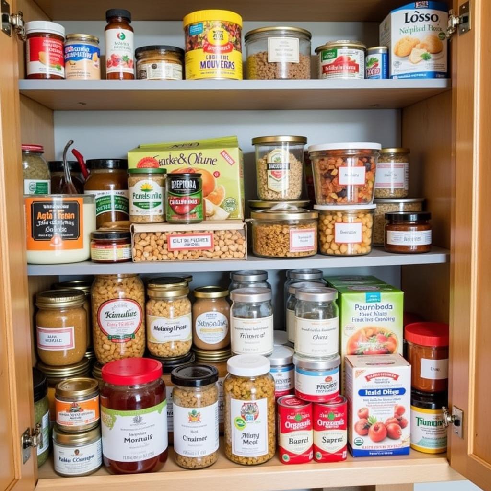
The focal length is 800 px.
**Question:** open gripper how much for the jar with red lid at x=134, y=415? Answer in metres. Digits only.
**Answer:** 0.09

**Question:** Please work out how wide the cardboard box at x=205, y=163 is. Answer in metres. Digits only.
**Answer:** 0.18

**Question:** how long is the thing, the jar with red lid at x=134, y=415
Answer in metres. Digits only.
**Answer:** 0.17

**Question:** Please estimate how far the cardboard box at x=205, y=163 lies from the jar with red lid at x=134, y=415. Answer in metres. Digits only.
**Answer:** 0.42

